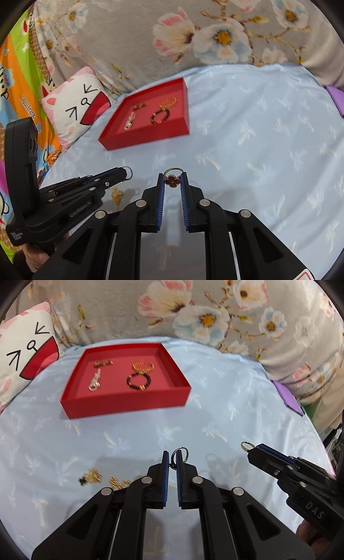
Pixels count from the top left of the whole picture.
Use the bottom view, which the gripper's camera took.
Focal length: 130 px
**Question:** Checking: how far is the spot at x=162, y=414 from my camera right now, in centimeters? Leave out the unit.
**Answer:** 24.9

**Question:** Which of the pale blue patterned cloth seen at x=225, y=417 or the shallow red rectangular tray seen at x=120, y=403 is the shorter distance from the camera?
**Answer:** shallow red rectangular tray

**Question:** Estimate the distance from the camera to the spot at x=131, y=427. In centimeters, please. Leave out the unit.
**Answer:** 21.7

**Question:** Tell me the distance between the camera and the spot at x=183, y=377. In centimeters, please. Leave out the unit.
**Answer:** 26.3

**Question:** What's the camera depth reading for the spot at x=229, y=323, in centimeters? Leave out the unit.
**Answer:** 39.1

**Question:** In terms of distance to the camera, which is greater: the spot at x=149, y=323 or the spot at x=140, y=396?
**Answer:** spot at x=149, y=323

